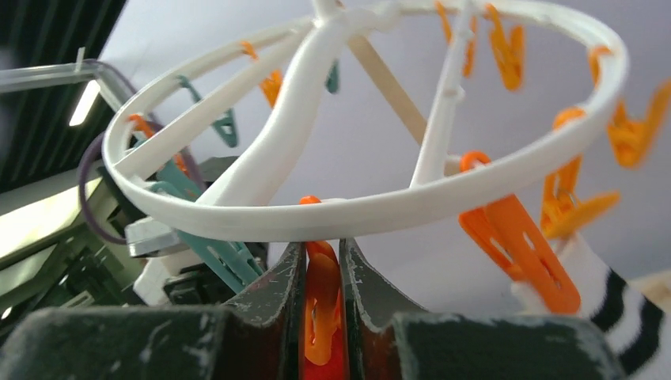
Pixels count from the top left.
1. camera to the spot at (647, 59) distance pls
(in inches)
16.8
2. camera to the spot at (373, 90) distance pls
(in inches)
23.0
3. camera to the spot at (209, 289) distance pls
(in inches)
10.2
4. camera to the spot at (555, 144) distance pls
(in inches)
4.6
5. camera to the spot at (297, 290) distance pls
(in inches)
3.4
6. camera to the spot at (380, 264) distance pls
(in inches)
29.1
